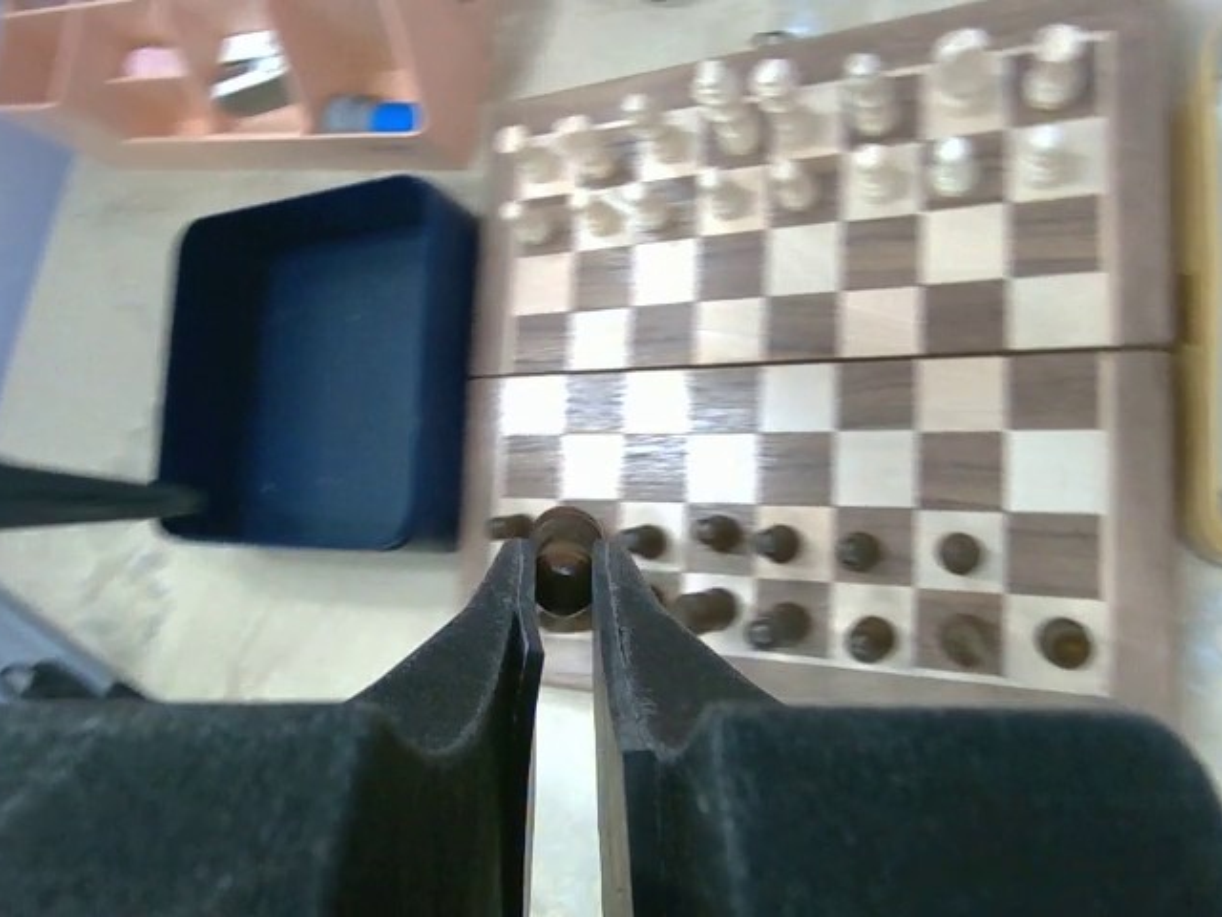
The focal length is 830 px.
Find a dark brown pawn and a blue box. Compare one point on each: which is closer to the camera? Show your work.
Dark brown pawn: pixel (781, 625), depth ~ 32.3 cm
Blue box: pixel (325, 277), depth ~ 49.3 cm
Comparison: 32.3 < 49.3
Answer: dark brown pawn
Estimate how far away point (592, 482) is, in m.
0.376
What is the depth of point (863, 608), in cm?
31.9
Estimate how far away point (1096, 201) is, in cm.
29.8
